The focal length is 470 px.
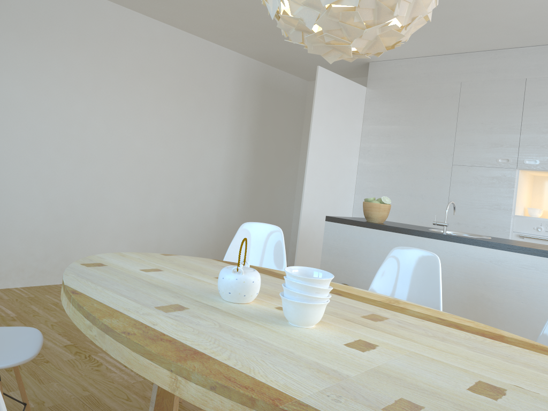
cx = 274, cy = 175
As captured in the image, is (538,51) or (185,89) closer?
(538,51)

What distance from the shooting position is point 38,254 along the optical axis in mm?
4202

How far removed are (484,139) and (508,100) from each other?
0.42m

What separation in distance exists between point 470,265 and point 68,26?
3.83 metres

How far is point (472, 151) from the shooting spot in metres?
4.69

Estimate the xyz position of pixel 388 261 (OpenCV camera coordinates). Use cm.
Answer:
(59, 44, 244)

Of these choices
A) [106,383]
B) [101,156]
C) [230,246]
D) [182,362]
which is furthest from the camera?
[101,156]

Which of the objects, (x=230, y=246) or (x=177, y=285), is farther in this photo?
(x=230, y=246)

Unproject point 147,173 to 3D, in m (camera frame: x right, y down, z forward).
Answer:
(-1.33, -0.03, 4.99)

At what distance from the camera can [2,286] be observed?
4.00 metres

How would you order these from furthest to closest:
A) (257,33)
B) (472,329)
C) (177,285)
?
(257,33) → (177,285) → (472,329)

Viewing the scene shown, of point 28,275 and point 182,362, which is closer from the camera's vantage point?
point 182,362

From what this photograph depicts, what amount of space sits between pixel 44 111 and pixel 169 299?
10.7 ft

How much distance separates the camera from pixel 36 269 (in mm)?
4197

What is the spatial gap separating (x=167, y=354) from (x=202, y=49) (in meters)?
4.76

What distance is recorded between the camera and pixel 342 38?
1511mm

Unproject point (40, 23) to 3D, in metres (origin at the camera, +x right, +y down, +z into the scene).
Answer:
(-2.01, -1.31, 4.08)

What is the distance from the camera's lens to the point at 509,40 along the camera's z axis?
4.35 meters

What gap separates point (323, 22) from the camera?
146cm

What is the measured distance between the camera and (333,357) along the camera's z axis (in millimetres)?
1164

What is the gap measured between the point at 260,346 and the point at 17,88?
12.1ft

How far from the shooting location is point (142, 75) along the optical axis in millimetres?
4849

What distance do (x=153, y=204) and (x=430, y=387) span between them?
4.34 meters
